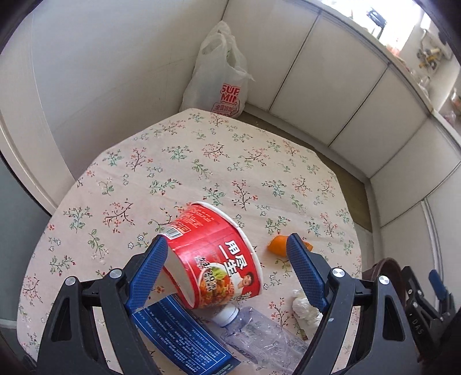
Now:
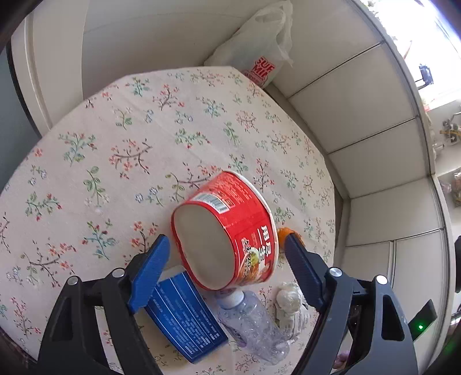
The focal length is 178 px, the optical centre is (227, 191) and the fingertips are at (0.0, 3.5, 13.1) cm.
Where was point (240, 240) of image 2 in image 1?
[194, 258]
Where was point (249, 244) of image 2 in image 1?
[207, 260]
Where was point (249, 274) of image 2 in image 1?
[217, 288]
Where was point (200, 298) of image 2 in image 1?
[189, 318]
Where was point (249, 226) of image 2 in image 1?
[206, 244]
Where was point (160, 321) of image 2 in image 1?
[156, 340]
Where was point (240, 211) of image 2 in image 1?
[196, 233]
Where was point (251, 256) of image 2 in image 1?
[212, 271]
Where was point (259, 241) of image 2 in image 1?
[223, 256]
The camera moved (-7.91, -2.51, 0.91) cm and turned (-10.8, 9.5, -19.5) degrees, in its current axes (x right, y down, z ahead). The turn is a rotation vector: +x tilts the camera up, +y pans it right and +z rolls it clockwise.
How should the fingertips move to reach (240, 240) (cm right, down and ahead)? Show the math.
In image 1: (194, 258)
Lens distortion: small
With the camera's turn undone = (194, 258) rotated by (10.8, -9.5, 19.5) degrees = (150, 205)
Disparity in x = 150 − 240 = -90 px
Pixels from centre = 150 − 227 = -77 px
Depth = (focal length × move right − pixels from centre × move ahead) / disparity = (178 × (-7.91) − (-77) × 0.91) / (-90) = (-1407.98 − (-70.07)) / (-90) = -1337.91 / (-90) = 14.9 cm
Right of the camera ≈ 1.2 cm
Down from the camera ≈ 4.3 cm
Offset = (right, down, depth) − fingertips = (1.2, 4.3, 14.9) − (0.0, 3.5, 13.1) = (1.2, 0.8, 1.8) cm
Between the fingers? no
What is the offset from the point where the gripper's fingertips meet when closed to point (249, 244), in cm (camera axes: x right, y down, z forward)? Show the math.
In image 1: (207, 260)
Lens distortion: small
With the camera's turn undone = (207, 260) rotated by (10.8, -9.5, 19.5) degrees = (162, 211)
Disparity in x = 162 − 249 = -87 px
Pixels from centre = 162 − 227 = -65 px
Depth = (focal length × move right − pixels from centre × move ahead) / disparity = (178 × (-7.91) − (-65) × 0.91) / (-87) = (-1407.98 − (-59.15)) / (-87) = -1348.83 / (-87) = 15.5 cm
Right of the camera ≈ 2.0 cm
Down from the camera ≈ 4.8 cm
Offset = (right, down, depth) − fingertips = (2.0, 4.8, 15.5) − (0.0, 3.5, 13.1) = (2.0, 1.3, 2.4) cm
Between the fingers? no
